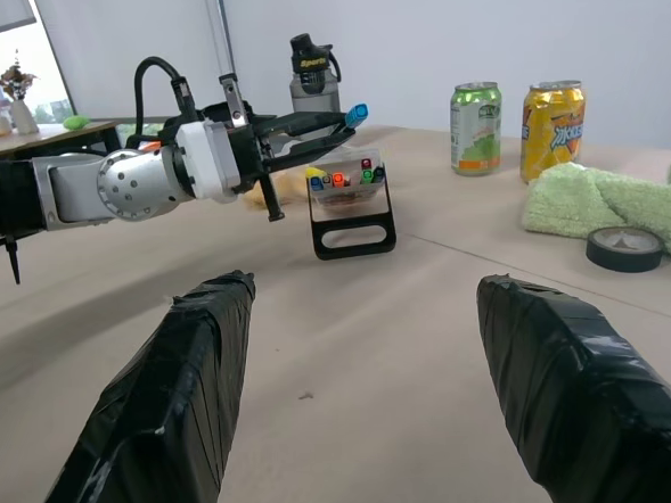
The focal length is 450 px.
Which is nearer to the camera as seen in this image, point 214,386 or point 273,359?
point 214,386

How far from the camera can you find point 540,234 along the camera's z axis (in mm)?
410

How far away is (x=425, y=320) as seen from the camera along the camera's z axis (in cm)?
31.6

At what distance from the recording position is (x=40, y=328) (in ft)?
1.217

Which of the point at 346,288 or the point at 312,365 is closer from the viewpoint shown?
the point at 312,365

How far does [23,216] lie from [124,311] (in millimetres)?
110

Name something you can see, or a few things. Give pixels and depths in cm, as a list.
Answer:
- pen holder (352, 212): 42.0 cm

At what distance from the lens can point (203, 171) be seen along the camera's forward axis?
321 millimetres

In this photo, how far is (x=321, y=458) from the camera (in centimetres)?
22.3

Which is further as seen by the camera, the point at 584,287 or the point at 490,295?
the point at 584,287

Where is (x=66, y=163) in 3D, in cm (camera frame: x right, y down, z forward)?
(-19.9, -6.6, 32.5)

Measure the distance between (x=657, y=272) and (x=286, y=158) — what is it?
0.940 feet

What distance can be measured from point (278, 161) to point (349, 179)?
3.35 inches

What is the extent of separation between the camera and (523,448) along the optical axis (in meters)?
0.079

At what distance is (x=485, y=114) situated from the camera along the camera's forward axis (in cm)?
54.1

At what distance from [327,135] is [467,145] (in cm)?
26.3

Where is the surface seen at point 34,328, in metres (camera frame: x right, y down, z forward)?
(-0.256, 0.066, 0.372)

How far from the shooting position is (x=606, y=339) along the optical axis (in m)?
0.067
